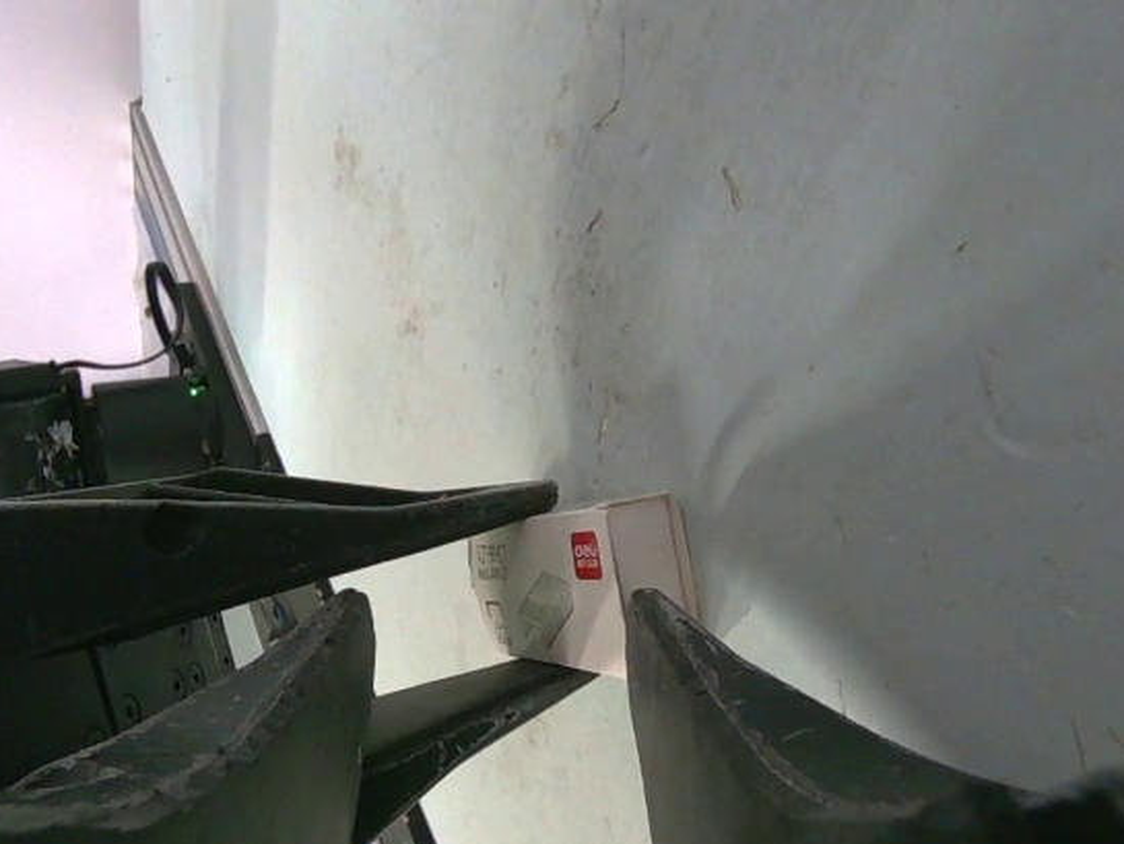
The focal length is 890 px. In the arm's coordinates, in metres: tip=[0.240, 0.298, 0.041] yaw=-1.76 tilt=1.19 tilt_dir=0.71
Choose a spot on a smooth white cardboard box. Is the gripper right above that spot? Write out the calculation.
Smooth white cardboard box: pixel (555, 568)
Going straight down, the gripper lands at: (496, 603)
Gap right in the picture ≈ -0.013 m (measured in the arm's xy plane; from this camera angle, the point appears right of the landing spot)
Gap up in the picture ≈ -0.001 m
Picture right, in the arm's axes = (cos(yaw), sin(yaw)) = (cos(-1.76), sin(-1.76)) = (-0.188, -0.982)
Picture up, in the arm's axes = (-sin(yaw), cos(yaw)) = (0.982, -0.188)
Move = gap right * picture right + gap up * picture up = -0.013 * (-0.188, -0.982) + (-0.001) * (0.982, -0.188) = (0.001, 0.013) m
Goal = tip + move = (0.240, 0.298) + (0.001, 0.013) = (0.241, 0.311) m
Length of the move = sqrt(0.001^2 + 0.013^2) = 0.013 m
Lined up (within 0.02 m)? 0.013 < 0.02, so yes
